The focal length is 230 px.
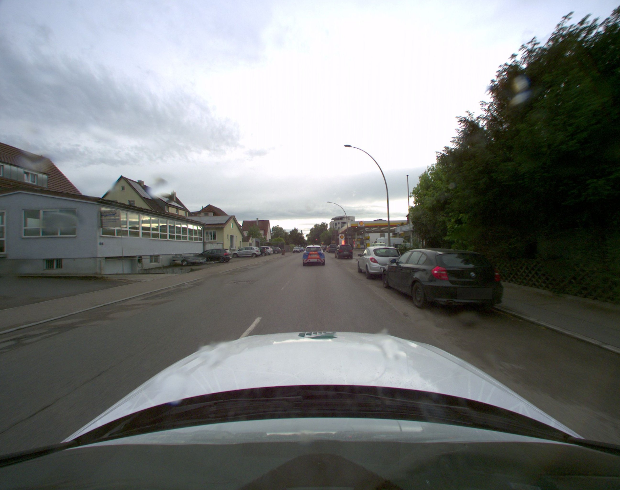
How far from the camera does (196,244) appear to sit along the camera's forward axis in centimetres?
2677

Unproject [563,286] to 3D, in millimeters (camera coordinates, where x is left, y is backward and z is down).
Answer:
(-6317, -5871, 1061)

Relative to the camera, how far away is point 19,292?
8.06m

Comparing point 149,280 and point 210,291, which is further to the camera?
point 149,280

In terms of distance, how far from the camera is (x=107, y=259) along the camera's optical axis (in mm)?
15535

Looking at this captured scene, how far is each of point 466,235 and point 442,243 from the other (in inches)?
124

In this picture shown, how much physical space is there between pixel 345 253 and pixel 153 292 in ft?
64.4

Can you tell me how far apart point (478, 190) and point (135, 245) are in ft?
69.8

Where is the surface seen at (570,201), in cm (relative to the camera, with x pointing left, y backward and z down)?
(-563, -510, -92)

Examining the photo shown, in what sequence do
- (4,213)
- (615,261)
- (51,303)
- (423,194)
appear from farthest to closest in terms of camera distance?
(4,213) → (423,194) → (51,303) → (615,261)

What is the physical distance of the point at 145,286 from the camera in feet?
33.1

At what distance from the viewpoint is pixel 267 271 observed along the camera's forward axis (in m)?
14.8

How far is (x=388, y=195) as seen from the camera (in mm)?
19527

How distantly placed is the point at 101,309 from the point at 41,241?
13692 millimetres

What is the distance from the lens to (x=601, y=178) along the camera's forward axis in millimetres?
4474

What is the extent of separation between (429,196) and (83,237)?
69.0 ft

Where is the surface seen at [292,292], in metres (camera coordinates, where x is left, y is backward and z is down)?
(0.69, -7.55, 1.56)

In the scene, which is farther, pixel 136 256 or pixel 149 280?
pixel 136 256

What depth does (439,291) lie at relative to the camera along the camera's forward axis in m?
4.95

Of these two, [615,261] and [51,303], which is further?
[51,303]

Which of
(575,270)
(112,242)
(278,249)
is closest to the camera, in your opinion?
(575,270)

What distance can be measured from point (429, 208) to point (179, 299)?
1300cm

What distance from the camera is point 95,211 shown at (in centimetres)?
1448
